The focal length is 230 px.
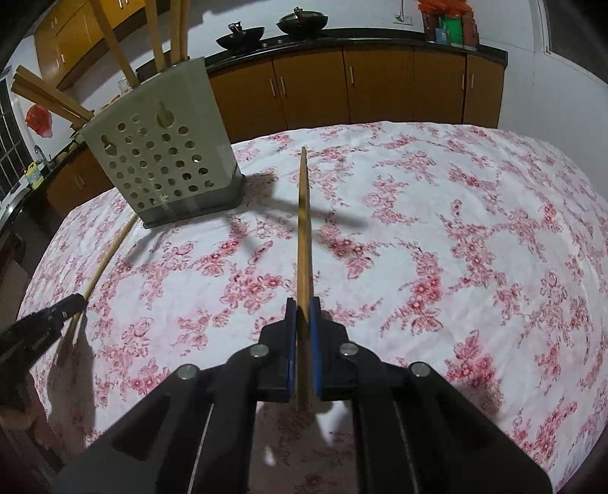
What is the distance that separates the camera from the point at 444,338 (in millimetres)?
108

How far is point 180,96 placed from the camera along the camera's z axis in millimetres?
128

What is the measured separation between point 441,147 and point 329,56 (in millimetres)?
1112

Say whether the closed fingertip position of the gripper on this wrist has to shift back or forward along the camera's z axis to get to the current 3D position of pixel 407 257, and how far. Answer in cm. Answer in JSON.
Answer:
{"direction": "forward", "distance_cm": 1.9}

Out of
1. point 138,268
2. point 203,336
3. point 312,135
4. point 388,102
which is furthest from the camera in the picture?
point 388,102

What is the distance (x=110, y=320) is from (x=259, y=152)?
262mm

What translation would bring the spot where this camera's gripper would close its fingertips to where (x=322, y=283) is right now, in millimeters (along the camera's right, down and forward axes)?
(12, -14, 18)

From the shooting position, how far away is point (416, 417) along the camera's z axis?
5.1cm

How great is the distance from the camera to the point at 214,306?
0.488ft

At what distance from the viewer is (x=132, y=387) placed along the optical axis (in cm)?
11.2

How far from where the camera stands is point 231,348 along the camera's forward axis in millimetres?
128

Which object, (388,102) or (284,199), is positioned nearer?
(284,199)

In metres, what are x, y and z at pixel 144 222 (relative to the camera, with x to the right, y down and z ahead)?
(-0.184, -0.030, 0.226)

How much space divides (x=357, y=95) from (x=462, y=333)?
4.465 ft

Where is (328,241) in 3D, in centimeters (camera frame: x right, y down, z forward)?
(1.9, -0.5, 17.0)

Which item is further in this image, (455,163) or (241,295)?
(455,163)

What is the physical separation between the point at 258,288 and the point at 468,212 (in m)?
0.184

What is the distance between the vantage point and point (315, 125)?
1.247 m

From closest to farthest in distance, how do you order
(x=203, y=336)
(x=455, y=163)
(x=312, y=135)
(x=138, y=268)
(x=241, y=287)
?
(x=203, y=336) < (x=241, y=287) < (x=138, y=268) < (x=455, y=163) < (x=312, y=135)

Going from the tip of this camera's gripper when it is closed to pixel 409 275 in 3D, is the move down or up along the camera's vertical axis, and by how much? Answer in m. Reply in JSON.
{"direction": "up", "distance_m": 0.019}

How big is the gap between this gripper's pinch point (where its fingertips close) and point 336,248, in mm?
56

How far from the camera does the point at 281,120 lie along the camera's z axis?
3.994 ft

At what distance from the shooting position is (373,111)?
1.166 metres

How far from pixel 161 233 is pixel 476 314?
0.282 metres

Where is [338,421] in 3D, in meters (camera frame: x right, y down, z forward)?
(0.018, 0.087, 0.093)

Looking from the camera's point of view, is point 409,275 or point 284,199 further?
point 284,199

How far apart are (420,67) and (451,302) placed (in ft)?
4.738
